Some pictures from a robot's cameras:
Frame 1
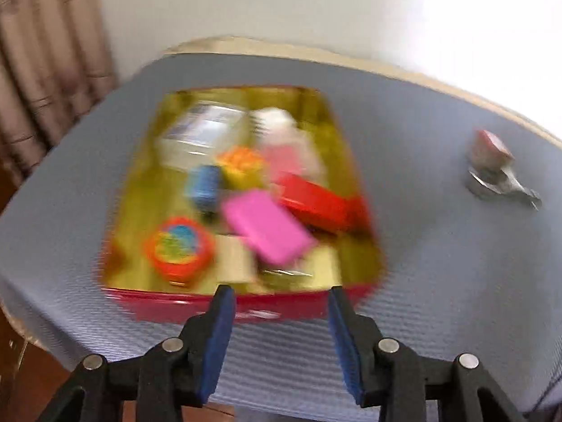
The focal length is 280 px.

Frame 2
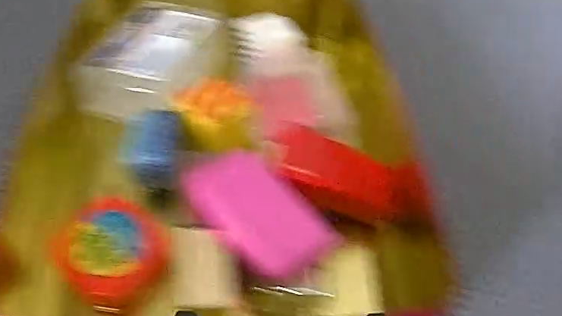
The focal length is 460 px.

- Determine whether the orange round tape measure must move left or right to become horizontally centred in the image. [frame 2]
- right
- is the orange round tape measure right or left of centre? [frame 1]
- left
